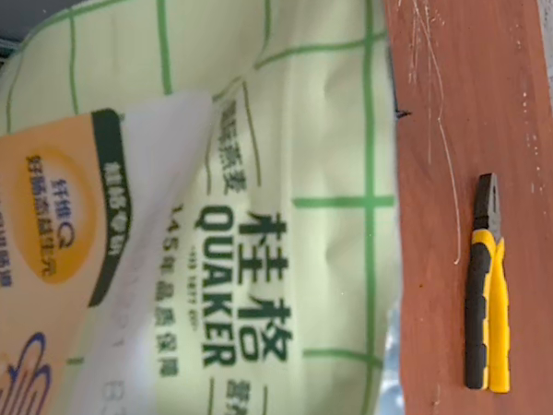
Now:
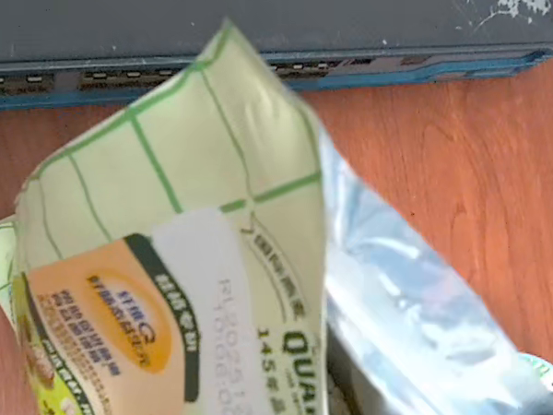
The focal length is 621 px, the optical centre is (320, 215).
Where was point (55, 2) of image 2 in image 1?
out of view
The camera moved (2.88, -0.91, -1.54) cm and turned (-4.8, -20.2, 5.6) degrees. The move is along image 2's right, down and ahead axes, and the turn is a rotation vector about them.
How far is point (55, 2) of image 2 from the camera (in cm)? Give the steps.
In image 1: out of view, so can't triangulate
Depth by eye ≈ 24.1 cm
